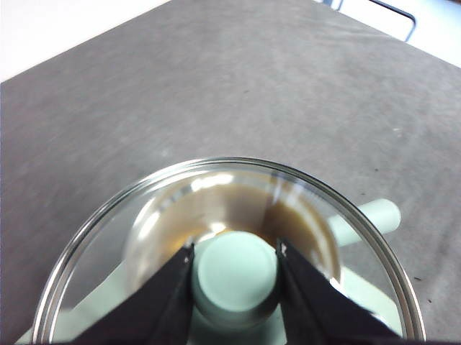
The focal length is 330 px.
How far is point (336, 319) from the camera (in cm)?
7.2
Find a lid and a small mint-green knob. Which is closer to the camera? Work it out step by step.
Lid: pixel (199, 200), depth ≈ 17.3 cm
Small mint-green knob: pixel (234, 269), depth ≈ 10.6 cm
Compare the depths: 10.6 < 17.3
Answer: small mint-green knob
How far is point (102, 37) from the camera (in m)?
0.601
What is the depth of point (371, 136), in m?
0.526
